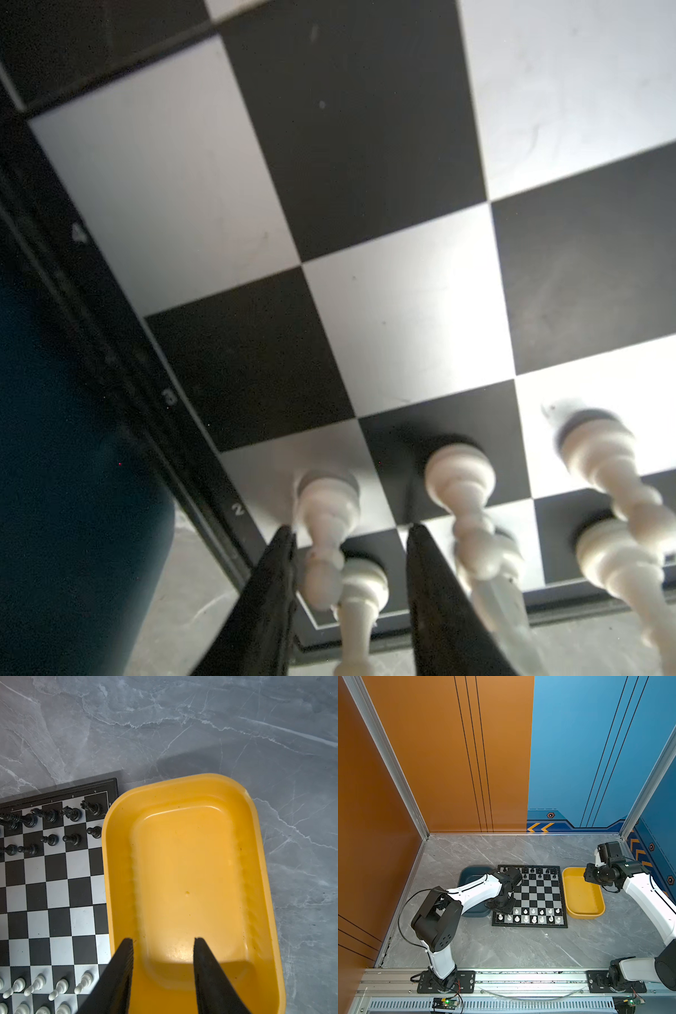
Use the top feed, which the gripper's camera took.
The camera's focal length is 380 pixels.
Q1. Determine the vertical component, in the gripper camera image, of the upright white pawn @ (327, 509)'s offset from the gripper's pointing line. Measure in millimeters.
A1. Up by 12 mm.

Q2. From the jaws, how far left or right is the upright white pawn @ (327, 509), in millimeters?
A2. Left by 5 mm.

